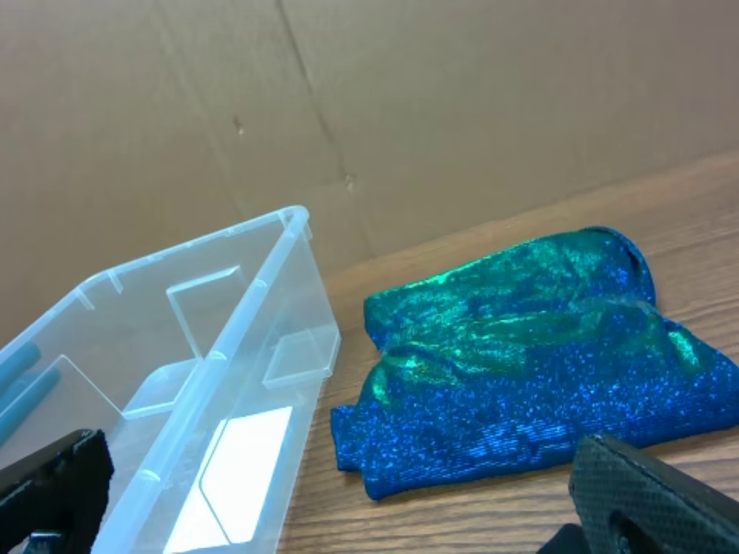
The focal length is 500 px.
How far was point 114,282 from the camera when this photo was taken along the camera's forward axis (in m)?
0.533

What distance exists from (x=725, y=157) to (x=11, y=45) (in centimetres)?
81.6

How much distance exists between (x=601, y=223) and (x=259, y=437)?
1.281 feet

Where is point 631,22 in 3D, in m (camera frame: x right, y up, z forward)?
(0.267, 0.260, 0.520)

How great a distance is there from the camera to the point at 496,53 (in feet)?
1.777

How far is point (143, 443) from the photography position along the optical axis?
454mm

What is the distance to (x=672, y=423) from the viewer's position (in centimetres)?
28.0

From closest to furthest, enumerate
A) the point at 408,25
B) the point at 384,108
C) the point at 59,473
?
the point at 59,473 → the point at 408,25 → the point at 384,108

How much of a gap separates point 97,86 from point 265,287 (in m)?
0.412

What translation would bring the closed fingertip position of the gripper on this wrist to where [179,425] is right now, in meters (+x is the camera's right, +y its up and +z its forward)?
(-0.089, -0.039, 0.147)

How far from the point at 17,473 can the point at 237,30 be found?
0.572 metres

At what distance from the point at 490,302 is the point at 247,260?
24.9cm

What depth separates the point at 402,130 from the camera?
58.5 centimetres

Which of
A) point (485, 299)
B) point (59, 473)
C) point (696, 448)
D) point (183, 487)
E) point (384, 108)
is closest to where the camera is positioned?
point (59, 473)

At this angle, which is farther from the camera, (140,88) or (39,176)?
(39,176)

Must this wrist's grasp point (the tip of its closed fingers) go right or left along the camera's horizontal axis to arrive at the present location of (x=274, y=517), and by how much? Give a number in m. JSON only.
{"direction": "left", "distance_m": 0.057}

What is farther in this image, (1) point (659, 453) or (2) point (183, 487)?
(1) point (659, 453)

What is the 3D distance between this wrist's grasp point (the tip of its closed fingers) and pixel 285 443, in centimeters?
30.8

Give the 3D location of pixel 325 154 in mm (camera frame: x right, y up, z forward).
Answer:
(-54, 149, 604)

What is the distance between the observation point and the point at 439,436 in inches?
12.57

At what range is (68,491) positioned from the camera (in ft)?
0.259

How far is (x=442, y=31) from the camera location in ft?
1.756

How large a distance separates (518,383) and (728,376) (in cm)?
11.1

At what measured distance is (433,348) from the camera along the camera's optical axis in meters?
0.379

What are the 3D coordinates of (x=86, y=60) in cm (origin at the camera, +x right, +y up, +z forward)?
(-33.3, 25.5, 56.5)

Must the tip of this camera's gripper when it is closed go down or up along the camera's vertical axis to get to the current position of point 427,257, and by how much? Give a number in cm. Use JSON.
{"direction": "up", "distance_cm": 5.7}
